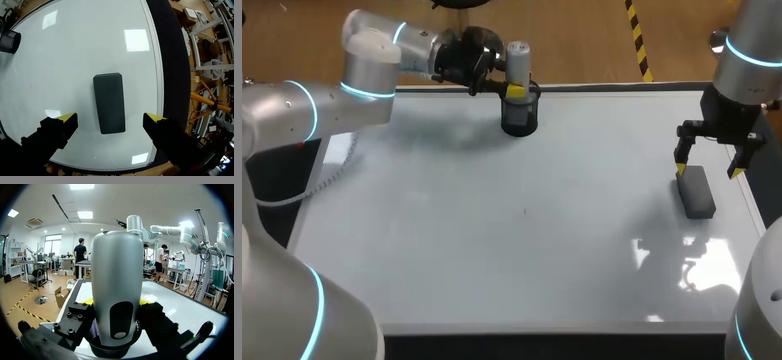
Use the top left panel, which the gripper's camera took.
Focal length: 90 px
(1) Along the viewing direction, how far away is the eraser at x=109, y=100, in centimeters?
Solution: Somewhere near 14.9 cm.
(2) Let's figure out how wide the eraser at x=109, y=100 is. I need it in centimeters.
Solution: Approximately 4.6 cm.
